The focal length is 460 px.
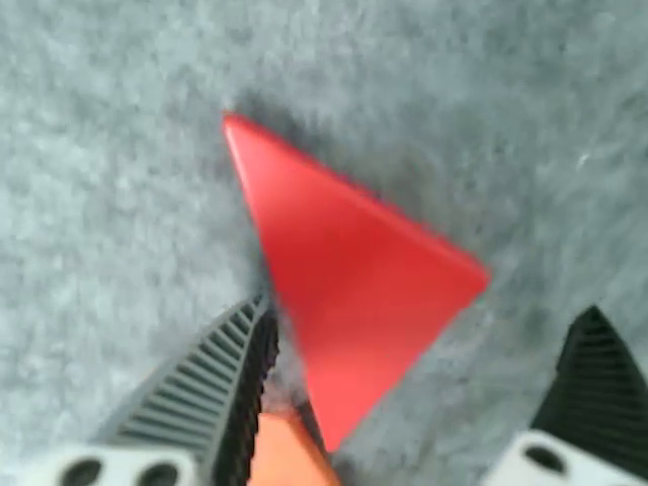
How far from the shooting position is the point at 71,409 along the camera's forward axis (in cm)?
12.8

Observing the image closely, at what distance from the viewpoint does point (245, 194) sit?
9.9cm

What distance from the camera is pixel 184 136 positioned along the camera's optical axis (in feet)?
0.312

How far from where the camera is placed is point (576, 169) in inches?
4.12

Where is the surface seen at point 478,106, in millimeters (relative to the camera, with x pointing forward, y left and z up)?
(97, -33, 29)

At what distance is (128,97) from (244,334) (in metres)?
0.057

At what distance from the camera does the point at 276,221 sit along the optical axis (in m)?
0.101

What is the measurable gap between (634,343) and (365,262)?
0.083 meters

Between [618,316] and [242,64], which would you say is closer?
[242,64]

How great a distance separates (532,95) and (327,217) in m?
0.050

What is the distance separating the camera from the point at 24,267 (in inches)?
4.25

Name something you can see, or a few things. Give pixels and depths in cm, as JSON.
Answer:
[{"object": "red triangle", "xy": [349, 277], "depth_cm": 10.7}]

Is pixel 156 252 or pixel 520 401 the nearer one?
pixel 156 252

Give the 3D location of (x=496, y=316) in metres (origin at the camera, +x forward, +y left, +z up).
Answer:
(0.120, -0.046, -0.019)

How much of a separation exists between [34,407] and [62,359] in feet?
0.065

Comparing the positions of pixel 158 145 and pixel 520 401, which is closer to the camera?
pixel 158 145

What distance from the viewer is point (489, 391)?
0.431ft

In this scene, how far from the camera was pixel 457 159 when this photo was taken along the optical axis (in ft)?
0.335
